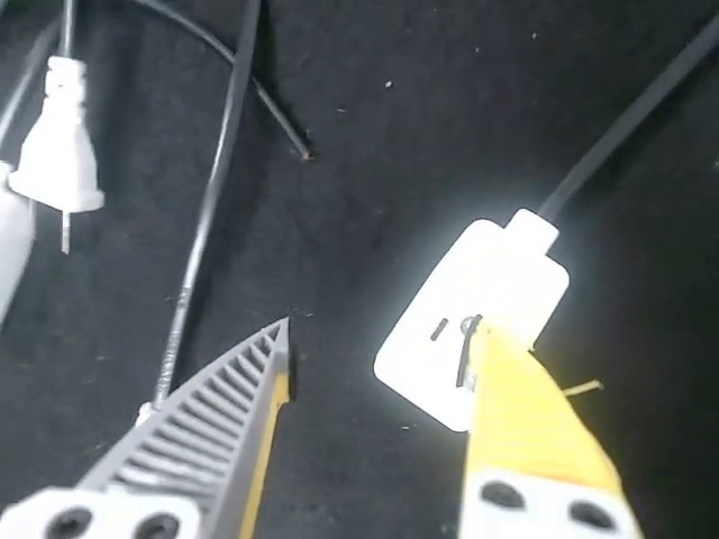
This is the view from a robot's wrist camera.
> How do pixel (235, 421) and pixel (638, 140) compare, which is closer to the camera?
Pixel (235, 421) is in front.
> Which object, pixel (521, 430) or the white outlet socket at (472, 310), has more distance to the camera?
The white outlet socket at (472, 310) is the more distant one.
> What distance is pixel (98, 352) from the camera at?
Approximately 16 cm.
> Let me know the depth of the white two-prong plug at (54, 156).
14 cm or so.
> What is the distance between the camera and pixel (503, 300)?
Maybe 13 cm.
